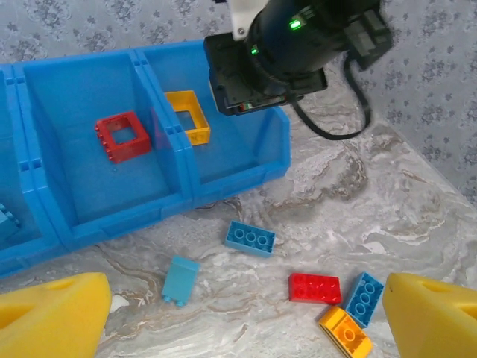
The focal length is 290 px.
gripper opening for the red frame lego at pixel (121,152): 65 mm
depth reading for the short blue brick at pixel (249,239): 399 mm
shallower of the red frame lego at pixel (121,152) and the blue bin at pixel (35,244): The blue bin
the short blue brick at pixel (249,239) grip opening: 36 mm
